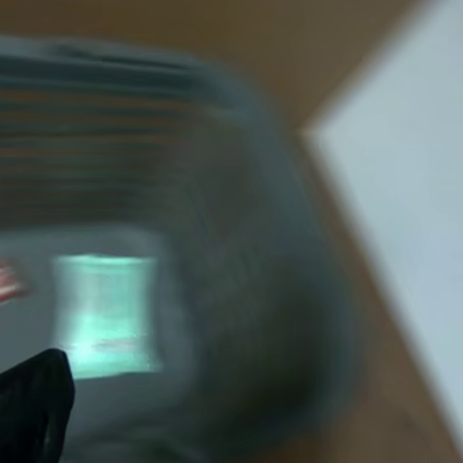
**Question:** What's the pale teal plastic wipes packet's width, in m? Round it.
**Answer:** 0.09

**Question:** Please tell me the depth of the pale teal plastic wipes packet as seen from the camera. [m] Round it.
**Answer:** 0.46

**Question:** what is distance of the grey basket to the camera
[m] Round it.
**Answer:** 0.37

